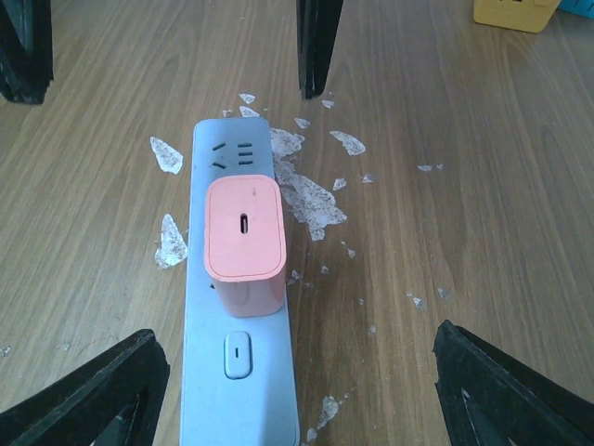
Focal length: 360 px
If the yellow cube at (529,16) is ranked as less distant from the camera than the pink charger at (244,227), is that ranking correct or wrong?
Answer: wrong
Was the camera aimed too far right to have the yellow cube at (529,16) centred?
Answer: no
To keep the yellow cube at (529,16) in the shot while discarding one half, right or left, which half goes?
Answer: left
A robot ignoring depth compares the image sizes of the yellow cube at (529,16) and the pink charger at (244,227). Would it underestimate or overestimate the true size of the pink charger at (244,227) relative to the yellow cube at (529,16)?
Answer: overestimate
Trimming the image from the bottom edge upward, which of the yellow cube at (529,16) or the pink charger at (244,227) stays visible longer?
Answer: the yellow cube
